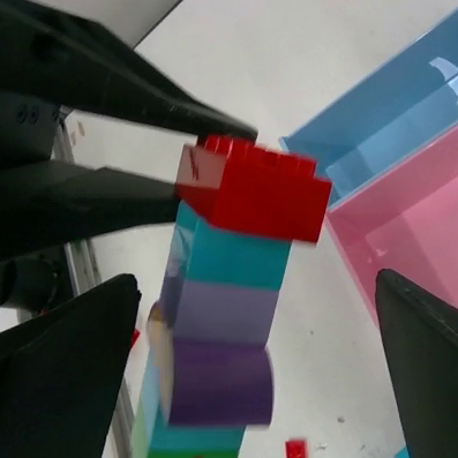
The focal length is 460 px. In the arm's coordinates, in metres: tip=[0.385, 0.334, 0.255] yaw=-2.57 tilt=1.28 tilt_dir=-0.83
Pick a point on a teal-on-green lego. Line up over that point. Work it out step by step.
Teal-on-green lego: pixel (209, 254)
Going straight down, the gripper lands at: (256, 281)
Error right in the picture: about -0.004 m
Error up in the picture: about 0.004 m
Picture right, in the arm's axes = (cos(yaw), sin(yaw)) = (cos(-2.57), sin(-2.57)) = (-0.841, -0.541)
Picture up, in the arm's axes = (-sin(yaw), cos(yaw)) = (0.541, -0.841)
Move = error right * picture right + error up * picture up = -0.004 * (-0.841, -0.541) + 0.004 * (0.541, -0.841) = (0.006, -0.001) m
Goal = tip + move = (0.385, 0.334) + (0.006, -0.001) = (0.391, 0.333) m
Distance to move = sqrt(0.006^2 + (-0.001)^2) = 0.006 m
Lined up to begin with (within 0.02 m)? 0.006 < 0.02, so yes
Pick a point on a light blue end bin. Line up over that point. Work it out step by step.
Light blue end bin: pixel (448, 75)
Going straight down, the gripper lands at: (256, 281)
Error right in the picture: about 0.055 m
Error up in the picture: about 0.201 m
Picture right, in the arm's axes = (cos(yaw), sin(yaw)) = (cos(-2.57), sin(-2.57)) = (-0.841, -0.541)
Picture up, in the arm's axes = (-sin(yaw), cos(yaw)) = (0.541, -0.841)
Move = error right * picture right + error up * picture up = 0.055 * (-0.841, -0.541) + 0.201 * (0.541, -0.841) = (0.062, -0.199) m
Goal = tip + move = (0.385, 0.334) + (0.062, -0.199) = (0.447, 0.135) m
Distance to move = sqrt(0.062^2 + (-0.199)^2) = 0.208 m
Lined up to begin with (within 0.02 m)? 0.208 >= 0.02, so no
